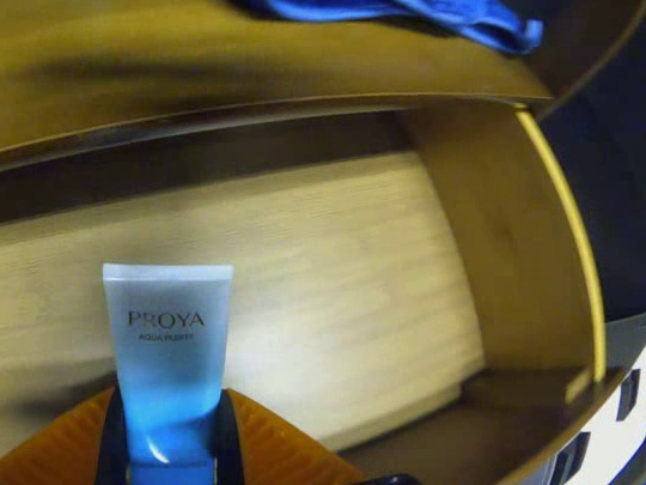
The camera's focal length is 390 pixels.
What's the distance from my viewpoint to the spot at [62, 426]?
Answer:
8.7 centimetres
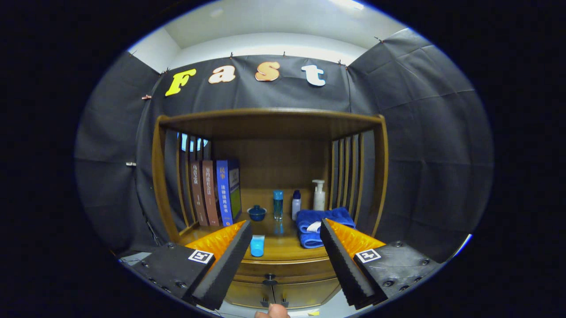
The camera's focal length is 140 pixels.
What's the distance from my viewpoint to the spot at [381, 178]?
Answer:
28.2 centimetres
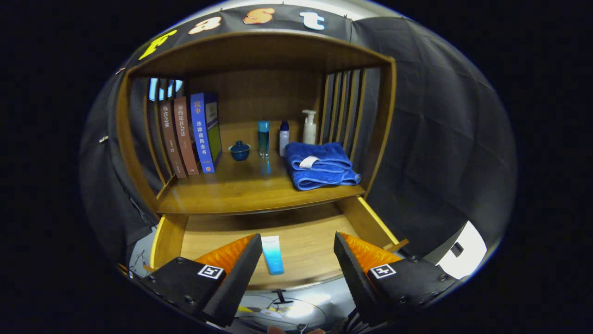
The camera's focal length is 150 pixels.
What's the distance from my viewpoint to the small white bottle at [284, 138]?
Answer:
48.2 centimetres
